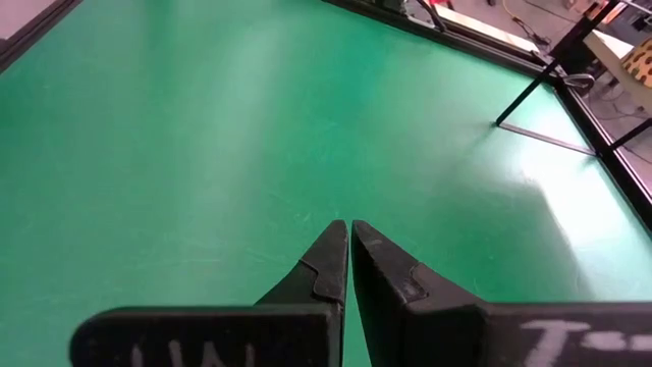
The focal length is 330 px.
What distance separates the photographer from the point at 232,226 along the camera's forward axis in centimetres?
24.2

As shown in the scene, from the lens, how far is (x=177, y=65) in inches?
12.75

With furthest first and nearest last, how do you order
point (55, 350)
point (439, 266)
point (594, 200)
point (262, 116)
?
point (594, 200)
point (262, 116)
point (439, 266)
point (55, 350)

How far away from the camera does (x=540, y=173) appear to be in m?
0.421

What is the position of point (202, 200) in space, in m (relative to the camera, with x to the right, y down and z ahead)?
(-0.091, 0.013, 0.247)

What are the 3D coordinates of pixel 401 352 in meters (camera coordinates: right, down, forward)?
(0.014, 0.031, 0.060)

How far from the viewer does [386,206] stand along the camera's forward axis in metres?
0.303

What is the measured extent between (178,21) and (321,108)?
0.188 metres

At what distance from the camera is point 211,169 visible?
26.6 cm

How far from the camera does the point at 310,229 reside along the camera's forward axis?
0.262 m

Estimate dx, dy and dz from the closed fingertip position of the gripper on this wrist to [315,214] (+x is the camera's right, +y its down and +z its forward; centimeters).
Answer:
(-1.8, 0.7, 16.3)

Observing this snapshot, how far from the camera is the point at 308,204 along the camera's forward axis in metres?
0.276

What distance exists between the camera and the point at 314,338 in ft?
0.117

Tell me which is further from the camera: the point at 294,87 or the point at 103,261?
the point at 294,87

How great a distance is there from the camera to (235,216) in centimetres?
24.8

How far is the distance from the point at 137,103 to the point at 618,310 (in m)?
0.321

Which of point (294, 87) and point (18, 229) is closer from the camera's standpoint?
point (18, 229)

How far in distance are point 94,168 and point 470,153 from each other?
377mm

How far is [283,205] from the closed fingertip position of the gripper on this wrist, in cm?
16.4

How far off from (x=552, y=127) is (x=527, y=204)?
214 mm

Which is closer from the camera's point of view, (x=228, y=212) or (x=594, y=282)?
(x=228, y=212)

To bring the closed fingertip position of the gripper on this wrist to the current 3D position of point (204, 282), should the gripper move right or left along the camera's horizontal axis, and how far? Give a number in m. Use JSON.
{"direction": "left", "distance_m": 0.088}

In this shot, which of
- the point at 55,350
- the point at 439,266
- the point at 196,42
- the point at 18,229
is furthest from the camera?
the point at 196,42

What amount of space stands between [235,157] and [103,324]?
253 millimetres

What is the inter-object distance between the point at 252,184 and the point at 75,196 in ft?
0.389

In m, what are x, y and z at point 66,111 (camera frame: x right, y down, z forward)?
(-0.199, -0.055, 0.254)

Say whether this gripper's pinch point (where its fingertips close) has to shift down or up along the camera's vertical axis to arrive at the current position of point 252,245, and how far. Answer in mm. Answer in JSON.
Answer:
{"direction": "down", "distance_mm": 26}
